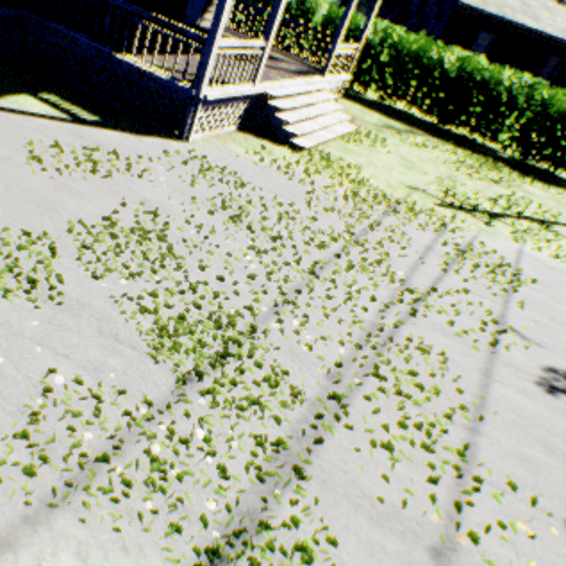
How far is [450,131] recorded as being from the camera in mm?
23568

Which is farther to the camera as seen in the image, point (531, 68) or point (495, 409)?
point (531, 68)

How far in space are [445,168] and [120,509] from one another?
51.5 ft

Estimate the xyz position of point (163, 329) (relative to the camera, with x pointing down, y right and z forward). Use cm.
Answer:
(52, -135, 621)

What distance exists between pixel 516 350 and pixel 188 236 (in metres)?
5.15

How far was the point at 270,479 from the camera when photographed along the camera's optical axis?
504cm

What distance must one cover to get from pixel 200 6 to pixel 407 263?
1320 cm

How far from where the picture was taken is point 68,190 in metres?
8.16

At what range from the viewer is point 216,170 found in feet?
36.1

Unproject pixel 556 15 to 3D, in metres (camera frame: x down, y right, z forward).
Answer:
(-15.48, 15.48, 35.44)

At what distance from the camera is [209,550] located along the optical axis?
4.18m

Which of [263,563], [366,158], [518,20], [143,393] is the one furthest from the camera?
[518,20]

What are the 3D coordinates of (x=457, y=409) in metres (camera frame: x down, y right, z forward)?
(1.50, 2.01, 7.08)

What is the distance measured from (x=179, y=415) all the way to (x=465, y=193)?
12.6m

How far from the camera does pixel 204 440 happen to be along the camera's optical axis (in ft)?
16.7

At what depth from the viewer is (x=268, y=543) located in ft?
14.5

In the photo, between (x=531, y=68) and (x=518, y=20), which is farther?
(x=531, y=68)

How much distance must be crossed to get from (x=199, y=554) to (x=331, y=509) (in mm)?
1353

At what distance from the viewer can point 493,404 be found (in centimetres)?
748

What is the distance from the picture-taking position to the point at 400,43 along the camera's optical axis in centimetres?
2257

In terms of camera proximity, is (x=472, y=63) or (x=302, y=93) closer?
(x=302, y=93)

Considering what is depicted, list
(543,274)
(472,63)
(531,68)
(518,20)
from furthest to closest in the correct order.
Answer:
(531,68) → (518,20) → (472,63) → (543,274)

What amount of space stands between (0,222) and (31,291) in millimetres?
1533
